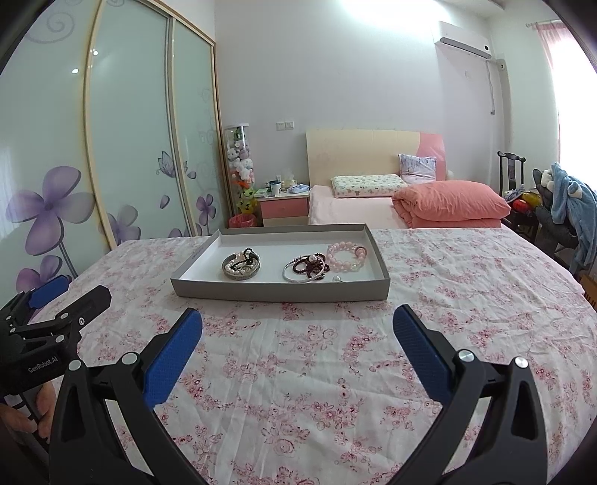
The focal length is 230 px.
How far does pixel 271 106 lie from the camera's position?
202.7cm

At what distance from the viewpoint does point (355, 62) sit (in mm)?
1754

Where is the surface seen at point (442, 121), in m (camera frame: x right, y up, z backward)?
(1.591, 1.329, -1.906)

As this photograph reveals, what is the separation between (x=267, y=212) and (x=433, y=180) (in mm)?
1671

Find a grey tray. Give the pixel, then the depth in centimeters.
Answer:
(280, 291), 30.2 centimeters

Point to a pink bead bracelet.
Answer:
[344, 257]

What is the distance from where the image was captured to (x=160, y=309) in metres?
0.305

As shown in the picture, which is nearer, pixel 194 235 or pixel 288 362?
pixel 288 362

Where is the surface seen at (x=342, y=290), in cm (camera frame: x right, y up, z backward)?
(5.8, -6.3, -29.0)

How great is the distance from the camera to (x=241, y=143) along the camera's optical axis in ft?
6.617

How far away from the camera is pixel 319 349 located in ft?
0.763

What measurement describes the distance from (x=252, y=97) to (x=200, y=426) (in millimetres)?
2497

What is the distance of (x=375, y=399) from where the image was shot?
165 millimetres

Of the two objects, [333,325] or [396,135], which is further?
[396,135]

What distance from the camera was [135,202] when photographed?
3.496 ft

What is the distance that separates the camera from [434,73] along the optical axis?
1.672 m

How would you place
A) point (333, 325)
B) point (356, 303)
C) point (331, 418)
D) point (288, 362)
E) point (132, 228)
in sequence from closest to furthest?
point (331, 418) → point (288, 362) → point (333, 325) → point (356, 303) → point (132, 228)

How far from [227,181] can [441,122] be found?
2.467m

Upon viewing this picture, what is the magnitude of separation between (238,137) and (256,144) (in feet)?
0.794

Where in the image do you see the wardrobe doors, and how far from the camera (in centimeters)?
[130,149], 97.6 centimeters

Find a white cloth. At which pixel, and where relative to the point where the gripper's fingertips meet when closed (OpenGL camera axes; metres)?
(298, 373), offset (0.000, -0.096, -0.077)
